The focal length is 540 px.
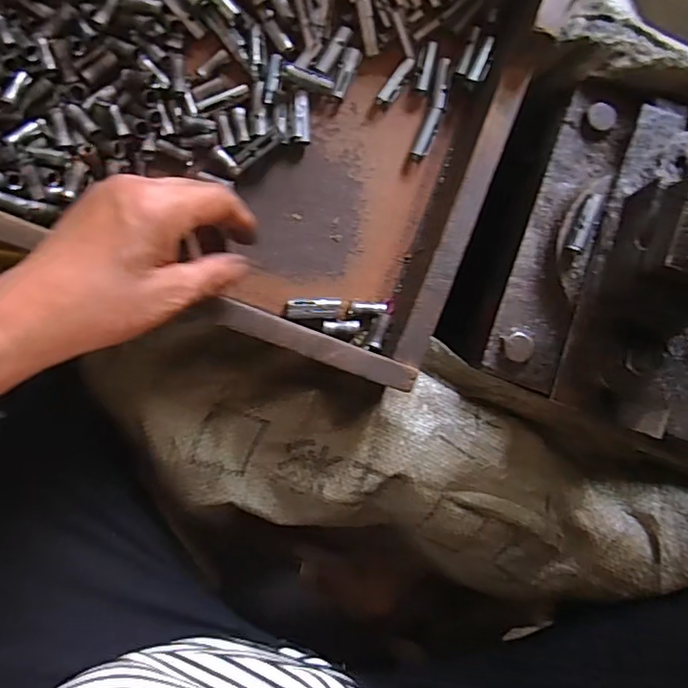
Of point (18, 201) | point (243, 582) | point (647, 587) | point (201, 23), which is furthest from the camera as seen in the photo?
point (243, 582)

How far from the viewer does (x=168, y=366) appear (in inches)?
14.41

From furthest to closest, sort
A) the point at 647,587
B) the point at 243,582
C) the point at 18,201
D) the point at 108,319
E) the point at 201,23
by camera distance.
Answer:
the point at 243,582 > the point at 647,587 > the point at 201,23 > the point at 18,201 > the point at 108,319

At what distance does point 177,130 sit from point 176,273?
0.152 metres

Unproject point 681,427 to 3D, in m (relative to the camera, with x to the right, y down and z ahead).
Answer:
(0.223, 0.054, 0.375)

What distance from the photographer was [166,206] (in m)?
0.241

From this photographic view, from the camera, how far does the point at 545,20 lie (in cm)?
31.6

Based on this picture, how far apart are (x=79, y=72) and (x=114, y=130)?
46 mm

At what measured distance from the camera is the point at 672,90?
35.6cm

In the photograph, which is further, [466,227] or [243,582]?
[243,582]

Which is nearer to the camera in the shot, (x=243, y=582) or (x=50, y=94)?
(x=50, y=94)

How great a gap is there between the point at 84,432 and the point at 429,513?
0.804ft

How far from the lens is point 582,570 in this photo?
39.9cm

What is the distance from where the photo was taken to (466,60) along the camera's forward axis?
1.232 ft

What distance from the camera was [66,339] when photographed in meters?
0.230

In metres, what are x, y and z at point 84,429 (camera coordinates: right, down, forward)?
(-0.179, 0.058, 0.366)

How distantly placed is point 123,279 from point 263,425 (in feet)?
0.563

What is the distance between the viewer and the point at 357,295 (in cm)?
38.6

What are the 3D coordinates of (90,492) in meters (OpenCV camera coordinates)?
(-0.174, 0.101, 0.367)

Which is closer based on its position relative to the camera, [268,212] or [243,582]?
[268,212]

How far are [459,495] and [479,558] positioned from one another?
0.187 feet

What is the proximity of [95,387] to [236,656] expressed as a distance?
19.2 cm

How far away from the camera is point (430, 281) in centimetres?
33.8
